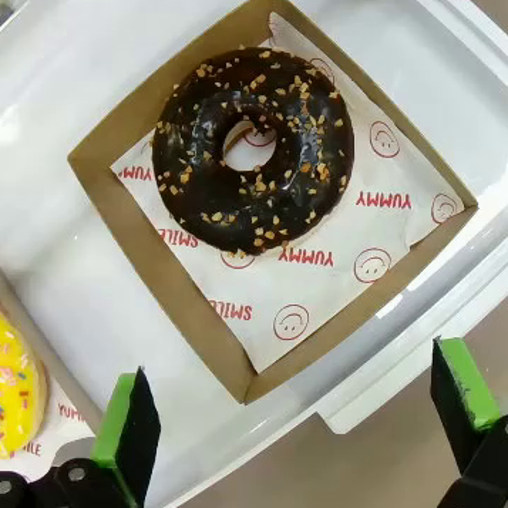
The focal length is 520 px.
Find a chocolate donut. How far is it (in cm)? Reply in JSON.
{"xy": [254, 209], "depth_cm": 21.4}
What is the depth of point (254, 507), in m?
0.233
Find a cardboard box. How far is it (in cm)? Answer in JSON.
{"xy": [245, 27], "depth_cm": 23.9}
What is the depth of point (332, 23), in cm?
25.0
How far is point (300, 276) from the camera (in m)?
0.239
